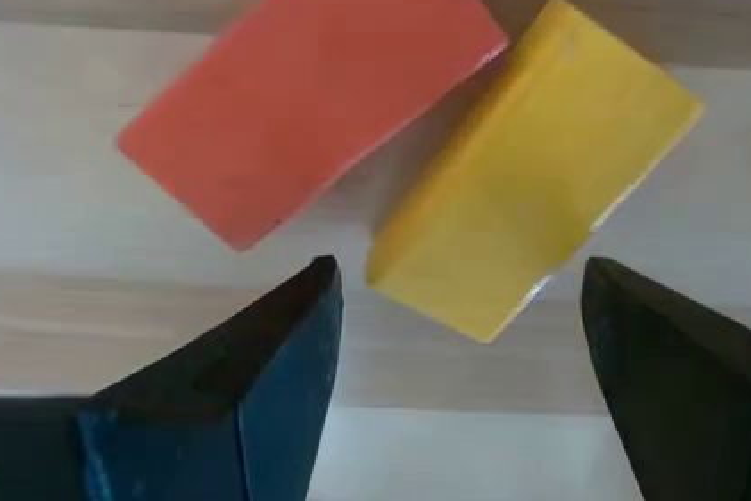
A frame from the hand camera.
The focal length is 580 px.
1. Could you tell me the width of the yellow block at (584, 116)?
approximately 1.2 inches
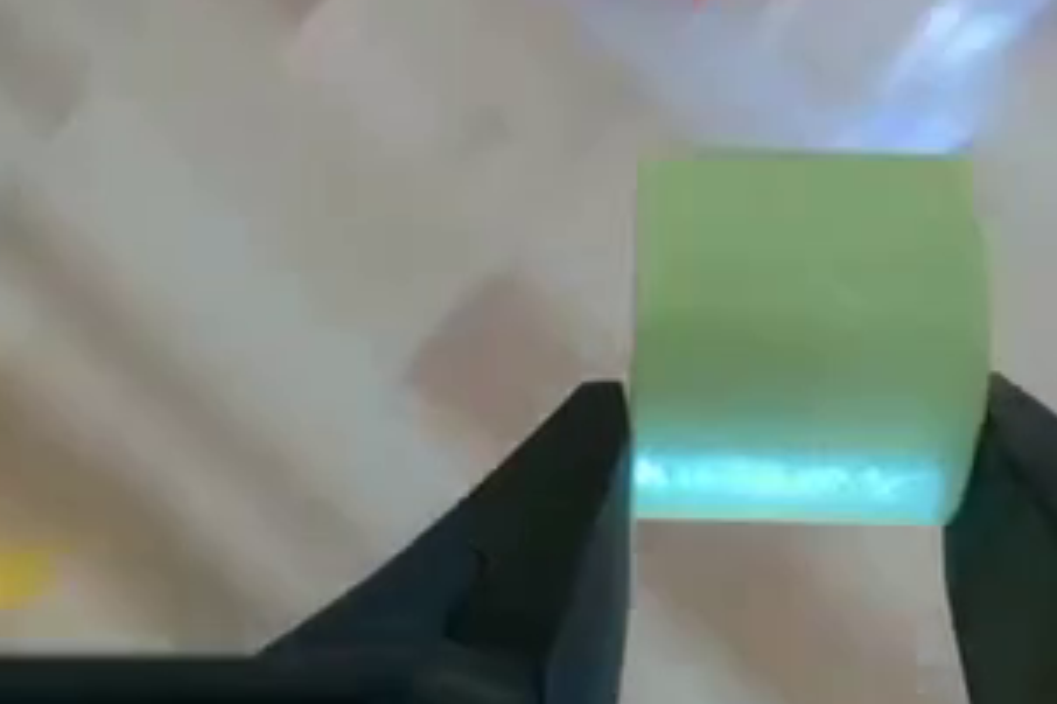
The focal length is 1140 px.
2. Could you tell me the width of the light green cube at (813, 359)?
approximately 1.1 inches
